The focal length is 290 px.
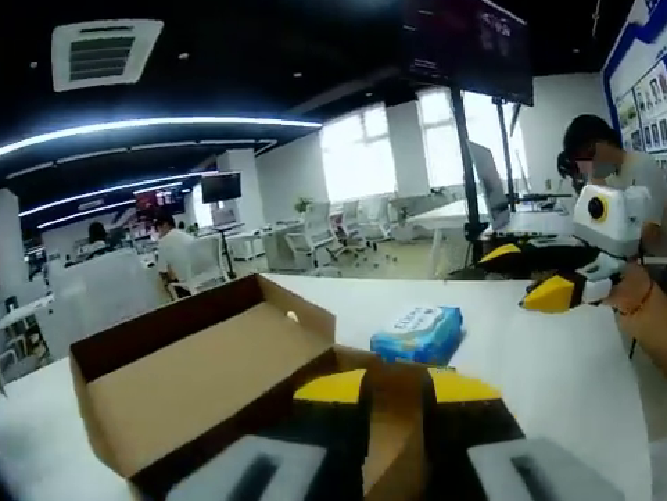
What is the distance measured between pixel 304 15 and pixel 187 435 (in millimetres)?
2889

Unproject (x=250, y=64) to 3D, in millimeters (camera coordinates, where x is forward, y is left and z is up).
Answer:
(2670, 1024, 2006)

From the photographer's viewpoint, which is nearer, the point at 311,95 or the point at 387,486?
the point at 387,486

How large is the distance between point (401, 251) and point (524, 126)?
2588mm

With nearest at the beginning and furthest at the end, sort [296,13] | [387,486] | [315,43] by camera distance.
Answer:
[387,486]
[296,13]
[315,43]

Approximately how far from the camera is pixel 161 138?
3.943 meters

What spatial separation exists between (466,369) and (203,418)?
1.095 ft

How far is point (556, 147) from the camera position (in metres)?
2.990

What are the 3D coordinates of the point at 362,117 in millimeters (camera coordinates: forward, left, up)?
(4848, -450, 2386)

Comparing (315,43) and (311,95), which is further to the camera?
(311,95)

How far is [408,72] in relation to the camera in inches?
22.23

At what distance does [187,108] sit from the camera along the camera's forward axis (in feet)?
10.610

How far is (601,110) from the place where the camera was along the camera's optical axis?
2393 millimetres

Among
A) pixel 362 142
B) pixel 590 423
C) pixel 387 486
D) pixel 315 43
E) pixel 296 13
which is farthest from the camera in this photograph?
pixel 362 142

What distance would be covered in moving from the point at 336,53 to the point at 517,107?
8.574ft

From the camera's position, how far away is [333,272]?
3353mm

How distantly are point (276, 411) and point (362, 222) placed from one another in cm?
400.0

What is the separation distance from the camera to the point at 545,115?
2982 mm

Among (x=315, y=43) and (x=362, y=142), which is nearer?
(x=315, y=43)

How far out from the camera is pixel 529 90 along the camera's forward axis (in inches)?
28.54

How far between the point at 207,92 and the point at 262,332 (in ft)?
11.951

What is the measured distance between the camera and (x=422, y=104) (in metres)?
4.107

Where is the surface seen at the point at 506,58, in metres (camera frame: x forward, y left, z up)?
(0.652, -0.514, 0.614)
